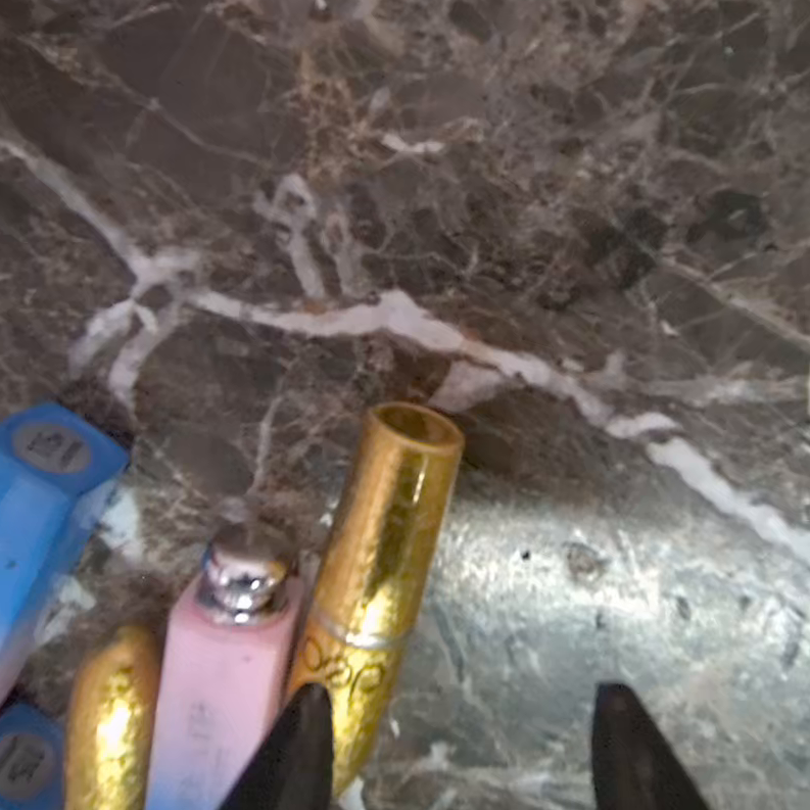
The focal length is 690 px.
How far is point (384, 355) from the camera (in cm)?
12.5
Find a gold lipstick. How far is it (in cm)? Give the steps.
Pixel: (373, 576)
Opposite edges: (317, 582), (418, 612)
Apparent span = sqrt((418 - 317)^2 + (612 - 582)^2) = 105 px
Real span ≈ 1.8 cm
Depth = focal length * real span / apparent span = 690 * 1.8 / 105 = 11.8 cm
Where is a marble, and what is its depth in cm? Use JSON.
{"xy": [216, 79], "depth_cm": 11.8}
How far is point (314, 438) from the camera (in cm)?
13.0
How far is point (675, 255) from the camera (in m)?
0.12
